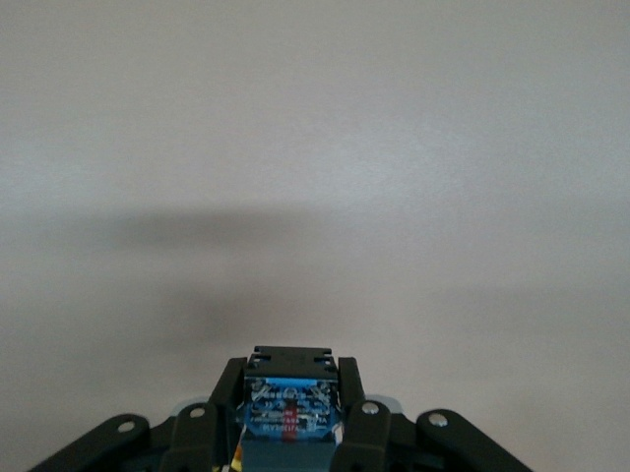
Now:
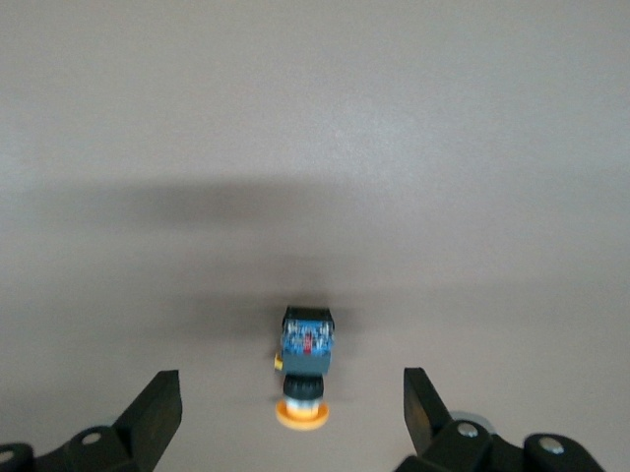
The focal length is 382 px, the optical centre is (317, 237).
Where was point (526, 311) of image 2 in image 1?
[578, 299]
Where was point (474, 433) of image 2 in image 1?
on the gripper
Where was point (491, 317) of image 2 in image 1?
[548, 304]
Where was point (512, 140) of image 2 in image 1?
[565, 151]
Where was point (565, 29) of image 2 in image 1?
[608, 60]
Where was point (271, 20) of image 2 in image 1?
[367, 52]
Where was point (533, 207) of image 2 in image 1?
[583, 209]
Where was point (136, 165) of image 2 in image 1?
[249, 170]
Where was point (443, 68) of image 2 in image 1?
[508, 92]
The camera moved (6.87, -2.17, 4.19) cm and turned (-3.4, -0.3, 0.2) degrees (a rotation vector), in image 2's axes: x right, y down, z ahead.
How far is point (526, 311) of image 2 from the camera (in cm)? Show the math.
Match in image 1: (578, 299)
Lens distortion: small
Corrected for the turn = (578, 299) rotated by (3.4, 0.3, -0.2) degrees = (579, 275)
Disparity in x = 579 - 526 = 53 px
Pixels from centre = 579 - 317 = 262 px
Depth = (focal length * move right - pixels from centre * move ahead) / disparity = (382 * 6.87 - 262 * 4.19) / 53 = (2624.34 - 1097.78) / 53 = 1526.56 / 53 = 28.8 cm
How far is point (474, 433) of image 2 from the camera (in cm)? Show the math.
Match in image 1: it moves with the camera, so can't triangulate
Depth ~ 10.2 cm
